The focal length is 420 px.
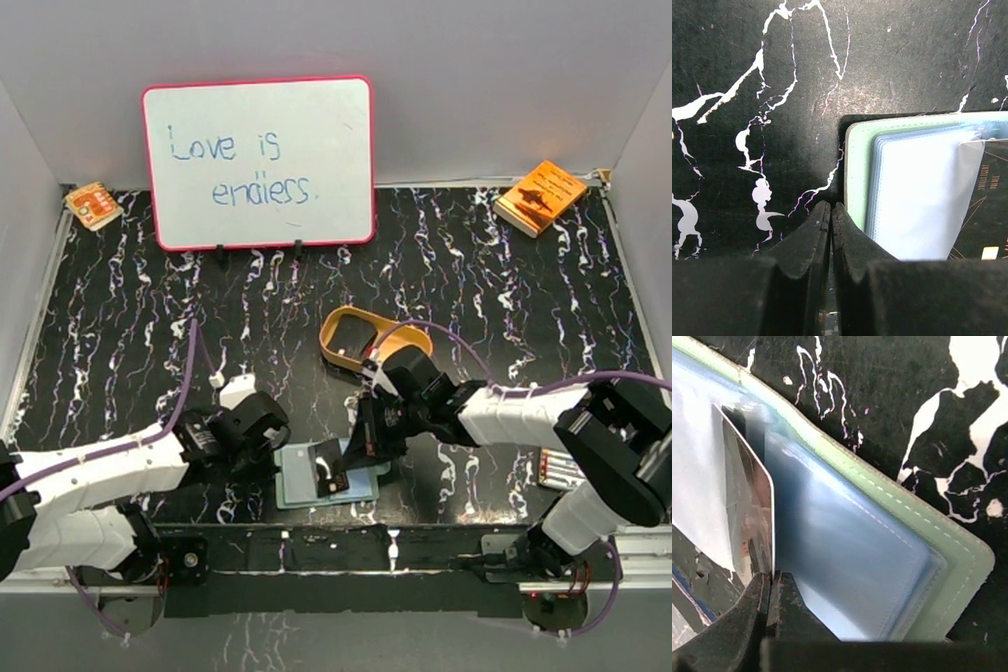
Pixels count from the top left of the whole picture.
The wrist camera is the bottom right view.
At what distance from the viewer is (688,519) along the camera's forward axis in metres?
0.20

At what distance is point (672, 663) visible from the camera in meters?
0.03

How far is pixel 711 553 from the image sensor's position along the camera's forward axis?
195 millimetres

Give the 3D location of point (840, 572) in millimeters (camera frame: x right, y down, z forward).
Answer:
(0, 22, 135)

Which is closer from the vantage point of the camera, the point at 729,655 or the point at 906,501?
the point at 729,655

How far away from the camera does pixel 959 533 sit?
0.348 ft

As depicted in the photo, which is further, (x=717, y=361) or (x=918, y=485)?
(x=717, y=361)

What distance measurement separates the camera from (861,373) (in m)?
0.11

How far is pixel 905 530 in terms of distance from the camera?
114 millimetres

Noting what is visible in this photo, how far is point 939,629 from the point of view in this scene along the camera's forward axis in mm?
121

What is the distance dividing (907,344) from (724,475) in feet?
0.28

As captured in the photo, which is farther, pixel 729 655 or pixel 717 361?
pixel 717 361

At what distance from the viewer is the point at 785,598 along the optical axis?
0.364 feet

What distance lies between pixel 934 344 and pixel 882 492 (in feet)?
0.13

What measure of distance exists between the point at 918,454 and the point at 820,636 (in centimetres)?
5.3

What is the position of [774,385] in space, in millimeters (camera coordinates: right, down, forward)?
(-21, -38, 138)

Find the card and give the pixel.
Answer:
[751,503]

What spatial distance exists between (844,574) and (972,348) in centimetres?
7.3
